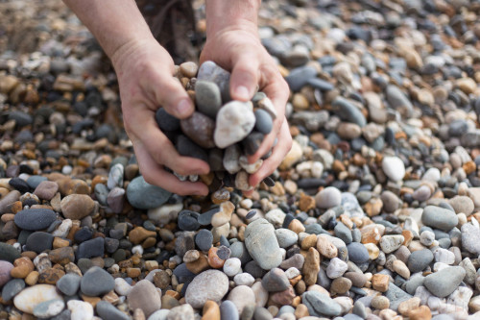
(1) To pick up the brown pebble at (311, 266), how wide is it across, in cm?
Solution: Approx. 1.6 cm
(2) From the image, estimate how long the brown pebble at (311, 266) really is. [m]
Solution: Approx. 0.039 m
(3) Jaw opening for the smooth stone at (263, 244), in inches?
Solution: Approx. 1.3 in
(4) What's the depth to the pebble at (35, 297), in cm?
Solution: Approx. 62.4 cm
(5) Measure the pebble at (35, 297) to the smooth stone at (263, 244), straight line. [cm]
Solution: Approx. 23.6 cm
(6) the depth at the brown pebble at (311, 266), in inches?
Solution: Approx. 26.3 in
